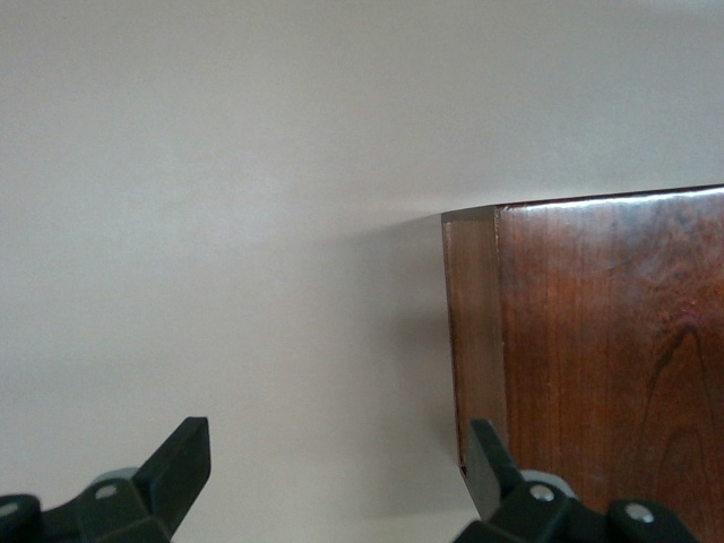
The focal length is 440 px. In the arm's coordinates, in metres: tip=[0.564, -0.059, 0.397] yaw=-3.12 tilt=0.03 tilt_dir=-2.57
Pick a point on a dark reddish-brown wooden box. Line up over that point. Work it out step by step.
Dark reddish-brown wooden box: pixel (586, 300)
Going straight down, the gripper lands at: (350, 301)
Gap right in the image ≈ 0.197 m
Gap up in the image ≈ 0.024 m
Image right, in the arm's axes = (cos(yaw), sin(yaw)) = (cos(-3.12), sin(-3.12)) = (-1.000, -0.022)
Image up, in the arm's axes = (-sin(yaw), cos(yaw)) = (0.022, -1.000)
Move = gap right × image right + gap up × image up = 0.197 × (-1.000, -0.022) + 0.024 × (0.022, -1.000) = (-0.196, -0.028) m
New position = tip + move = (0.564, -0.059) + (-0.196, -0.028) = (0.368, -0.087) m
Distance to move = √((-0.196)² + (-0.028)²) = 0.198 m
Lined up to begin with (within 0.02 m)? 0.198 ≥ 0.02, so no
